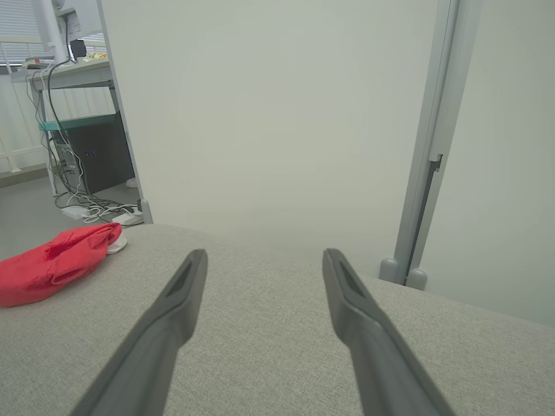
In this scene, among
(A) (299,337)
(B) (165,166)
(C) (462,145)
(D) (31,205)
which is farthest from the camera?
(D) (31,205)

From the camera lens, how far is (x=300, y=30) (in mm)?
653

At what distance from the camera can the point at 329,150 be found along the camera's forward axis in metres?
0.706

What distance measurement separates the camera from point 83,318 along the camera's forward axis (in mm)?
337

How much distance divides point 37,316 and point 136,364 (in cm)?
41.7

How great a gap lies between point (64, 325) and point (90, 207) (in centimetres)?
174.1

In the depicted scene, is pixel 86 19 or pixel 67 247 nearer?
pixel 67 247

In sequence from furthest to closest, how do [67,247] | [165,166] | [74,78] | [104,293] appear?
1. [74,78]
2. [165,166]
3. [67,247]
4. [104,293]

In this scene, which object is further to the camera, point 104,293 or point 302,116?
point 302,116

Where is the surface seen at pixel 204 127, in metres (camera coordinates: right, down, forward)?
(-0.223, -0.244, 0.880)

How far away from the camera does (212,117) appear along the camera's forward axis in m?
0.852

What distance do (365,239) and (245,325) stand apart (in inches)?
19.19

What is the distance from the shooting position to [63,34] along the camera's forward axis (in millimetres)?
1451

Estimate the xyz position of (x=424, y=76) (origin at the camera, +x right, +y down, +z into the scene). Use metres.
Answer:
(0.274, -0.245, 0.566)

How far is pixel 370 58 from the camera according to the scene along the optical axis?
1.973 ft

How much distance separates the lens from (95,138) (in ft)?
6.901

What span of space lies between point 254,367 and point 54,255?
0.363m

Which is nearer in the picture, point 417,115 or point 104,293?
point 104,293

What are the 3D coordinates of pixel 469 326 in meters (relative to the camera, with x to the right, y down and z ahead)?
(0.229, 0.142, 0.340)

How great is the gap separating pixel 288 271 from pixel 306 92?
0.444 meters

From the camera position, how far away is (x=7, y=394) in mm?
243

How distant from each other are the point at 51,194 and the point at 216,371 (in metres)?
2.675

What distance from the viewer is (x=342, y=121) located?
0.668 metres
